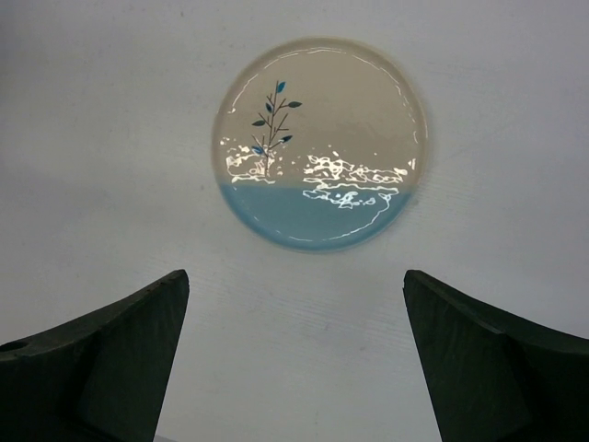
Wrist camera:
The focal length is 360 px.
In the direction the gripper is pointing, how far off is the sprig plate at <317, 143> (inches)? 8.3 inches.
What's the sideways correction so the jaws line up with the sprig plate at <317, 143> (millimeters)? Right 22 millimeters.
